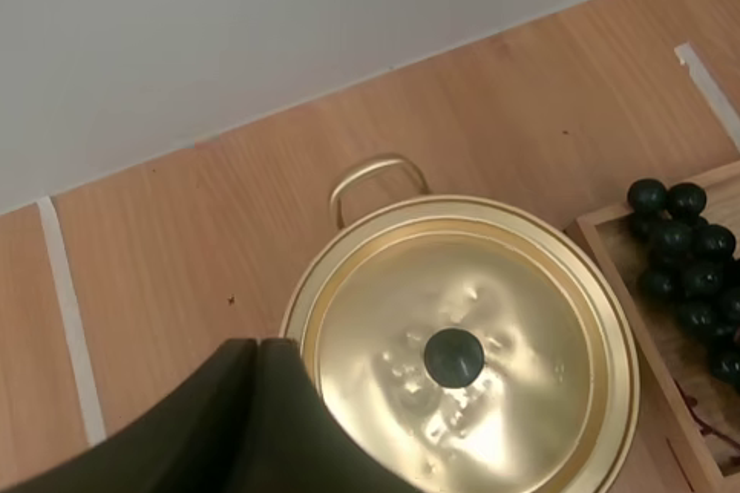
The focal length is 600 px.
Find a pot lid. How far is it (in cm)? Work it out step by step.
Position in the image: (463, 355)
Edges: (343, 231), (614, 478)
Apparent span = √((614 - 343)² + (478 - 231)²) = 367 px
Real span ≈ 17.1 cm
Depth = focal length · real span / apparent span = 600 · 17.1 / 367 = 28.0 cm
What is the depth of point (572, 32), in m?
0.42
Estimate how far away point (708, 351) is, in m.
0.32
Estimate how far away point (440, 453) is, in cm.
27.8
